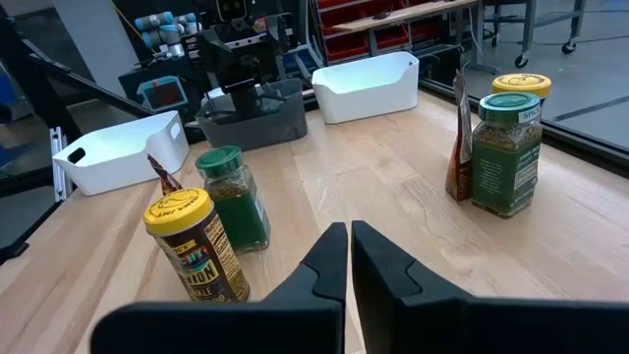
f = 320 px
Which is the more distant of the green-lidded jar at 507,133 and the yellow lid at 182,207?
green-lidded jar
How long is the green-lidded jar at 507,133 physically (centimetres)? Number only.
11.3
